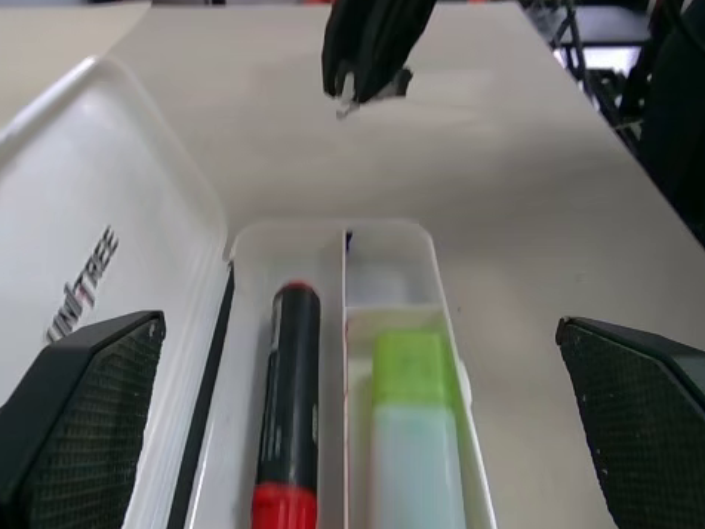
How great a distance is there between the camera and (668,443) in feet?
0.236

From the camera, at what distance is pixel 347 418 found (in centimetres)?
19.3

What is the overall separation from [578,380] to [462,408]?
0.333 ft

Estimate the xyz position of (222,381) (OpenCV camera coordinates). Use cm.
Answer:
(-4.8, 4.3, 21.1)

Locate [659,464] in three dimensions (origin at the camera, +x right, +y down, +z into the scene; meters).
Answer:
(0.039, 0.025, 0.073)

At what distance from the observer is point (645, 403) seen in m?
0.077

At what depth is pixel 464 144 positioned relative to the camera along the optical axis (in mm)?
392

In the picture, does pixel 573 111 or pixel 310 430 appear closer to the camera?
pixel 310 430

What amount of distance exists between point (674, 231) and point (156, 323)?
0.969 ft

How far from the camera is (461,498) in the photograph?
0.172 metres

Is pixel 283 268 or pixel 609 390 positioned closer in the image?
pixel 609 390

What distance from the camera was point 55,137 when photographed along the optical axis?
171mm

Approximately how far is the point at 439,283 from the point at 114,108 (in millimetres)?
141

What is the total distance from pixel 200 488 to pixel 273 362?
1.99 inches

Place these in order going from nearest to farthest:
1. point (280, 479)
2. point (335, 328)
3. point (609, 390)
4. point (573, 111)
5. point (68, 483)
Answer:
point (68, 483) → point (609, 390) → point (280, 479) → point (335, 328) → point (573, 111)

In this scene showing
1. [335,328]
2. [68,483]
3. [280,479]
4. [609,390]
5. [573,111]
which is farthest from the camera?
[573,111]

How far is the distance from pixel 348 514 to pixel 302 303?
0.086 meters

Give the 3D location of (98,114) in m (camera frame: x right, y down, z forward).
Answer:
(-0.086, -0.051, 0.197)

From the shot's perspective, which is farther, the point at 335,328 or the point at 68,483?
the point at 335,328

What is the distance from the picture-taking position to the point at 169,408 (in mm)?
193

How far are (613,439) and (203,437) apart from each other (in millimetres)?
142

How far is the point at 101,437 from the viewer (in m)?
0.072

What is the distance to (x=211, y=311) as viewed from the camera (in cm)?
23.4
